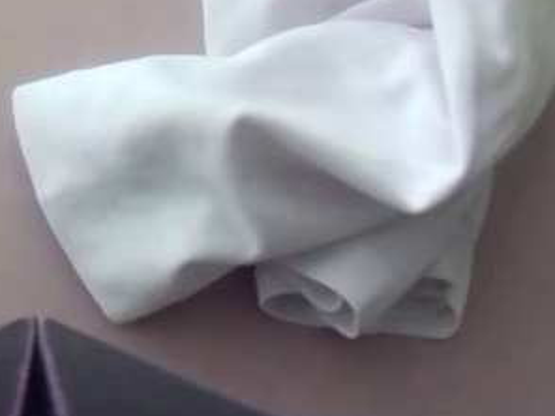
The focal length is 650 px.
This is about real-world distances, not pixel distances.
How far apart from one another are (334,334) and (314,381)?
0.86 inches

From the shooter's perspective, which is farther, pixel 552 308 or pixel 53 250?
pixel 552 308

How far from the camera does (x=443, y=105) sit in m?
0.234

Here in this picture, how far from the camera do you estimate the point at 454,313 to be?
294 mm

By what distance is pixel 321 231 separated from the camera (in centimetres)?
23.0

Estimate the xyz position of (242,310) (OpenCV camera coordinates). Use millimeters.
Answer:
(-13, 40, 258)

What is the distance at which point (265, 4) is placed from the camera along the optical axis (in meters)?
0.289

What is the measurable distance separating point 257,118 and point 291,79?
0.102 feet

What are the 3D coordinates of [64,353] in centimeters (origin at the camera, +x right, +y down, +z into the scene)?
(-2.8, 2.0, 8.2)

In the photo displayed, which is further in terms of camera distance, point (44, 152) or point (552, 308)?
point (552, 308)

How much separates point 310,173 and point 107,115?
78 mm

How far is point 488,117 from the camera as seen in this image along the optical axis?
0.227m

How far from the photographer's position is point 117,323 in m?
0.234

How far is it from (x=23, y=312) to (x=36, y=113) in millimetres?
77

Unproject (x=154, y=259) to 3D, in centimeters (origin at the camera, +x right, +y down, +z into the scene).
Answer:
(-4.2, 1.8, 22.1)

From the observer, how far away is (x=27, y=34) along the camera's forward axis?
260 mm

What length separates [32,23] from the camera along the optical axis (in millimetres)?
263

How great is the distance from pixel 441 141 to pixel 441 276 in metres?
0.075

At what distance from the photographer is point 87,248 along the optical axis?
0.228 m
